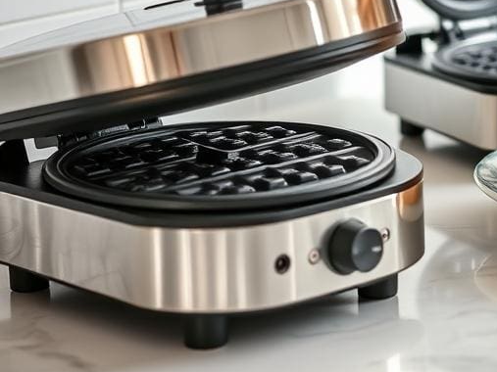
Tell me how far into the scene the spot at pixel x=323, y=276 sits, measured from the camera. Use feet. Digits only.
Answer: 3.9
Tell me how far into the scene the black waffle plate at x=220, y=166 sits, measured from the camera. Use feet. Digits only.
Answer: 4.0
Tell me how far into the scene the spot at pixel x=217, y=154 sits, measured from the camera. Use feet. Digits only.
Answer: 4.1
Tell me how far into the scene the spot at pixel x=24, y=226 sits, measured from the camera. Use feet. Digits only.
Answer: 4.0
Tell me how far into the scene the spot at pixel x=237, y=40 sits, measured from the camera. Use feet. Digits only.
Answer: 3.8
